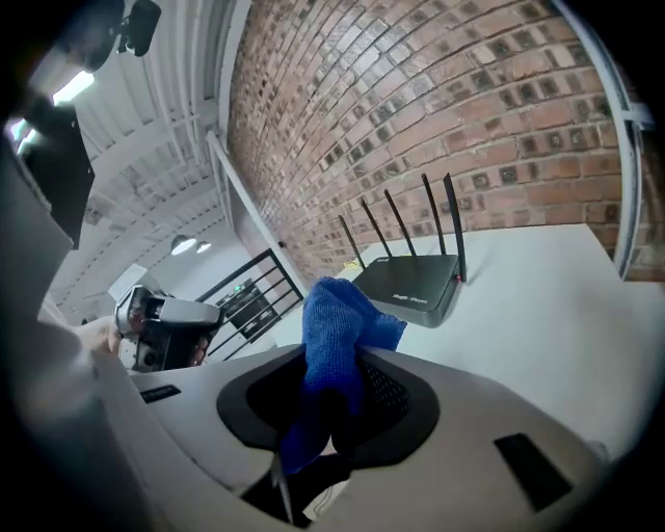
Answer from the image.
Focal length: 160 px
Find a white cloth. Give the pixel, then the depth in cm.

I'd need a view that shows the white cloth, and this one doesn't.

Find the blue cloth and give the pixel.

<333, 312>

